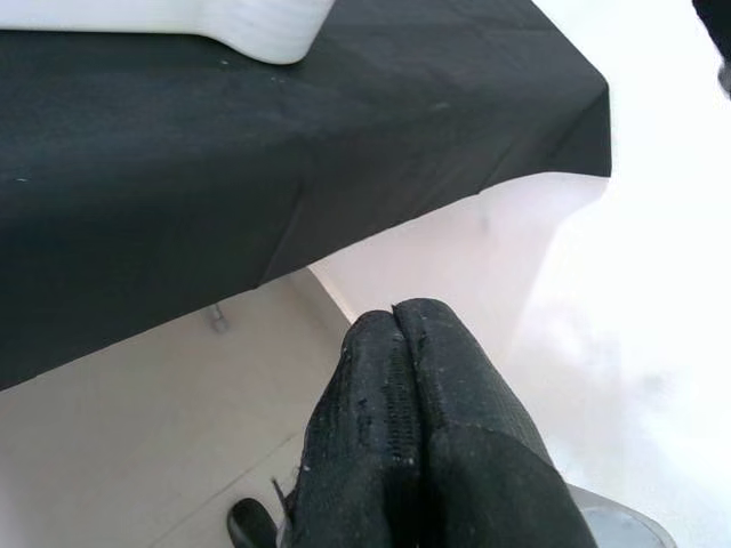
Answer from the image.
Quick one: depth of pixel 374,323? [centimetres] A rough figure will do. Approximately 8cm.
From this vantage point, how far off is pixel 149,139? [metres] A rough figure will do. Approximately 0.21m.
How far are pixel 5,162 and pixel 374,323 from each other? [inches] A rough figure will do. Approximately 7in.
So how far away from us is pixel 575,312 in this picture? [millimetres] Approximately 666mm.
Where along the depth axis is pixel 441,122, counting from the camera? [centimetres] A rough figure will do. Approximately 35cm.
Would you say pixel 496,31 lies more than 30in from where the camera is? No.
